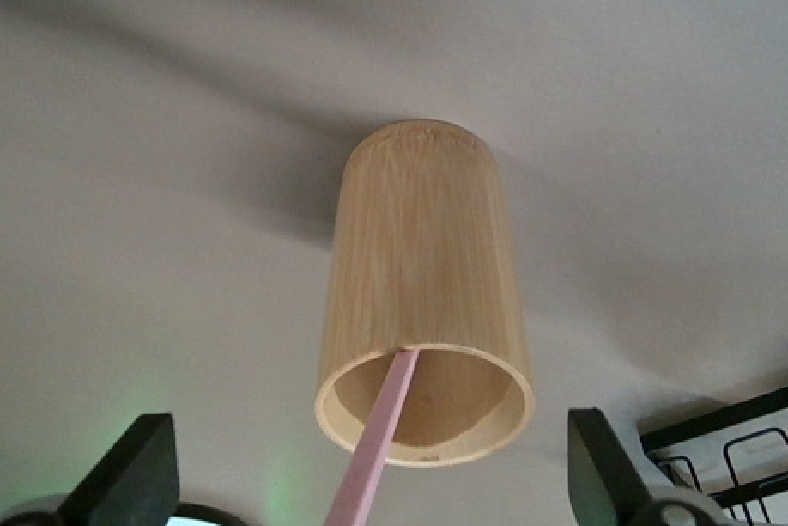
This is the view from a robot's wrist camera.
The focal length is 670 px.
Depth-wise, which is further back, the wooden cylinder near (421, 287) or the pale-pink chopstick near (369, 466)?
wooden cylinder

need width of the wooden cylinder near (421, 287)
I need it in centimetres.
7.3

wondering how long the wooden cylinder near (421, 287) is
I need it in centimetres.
14.6

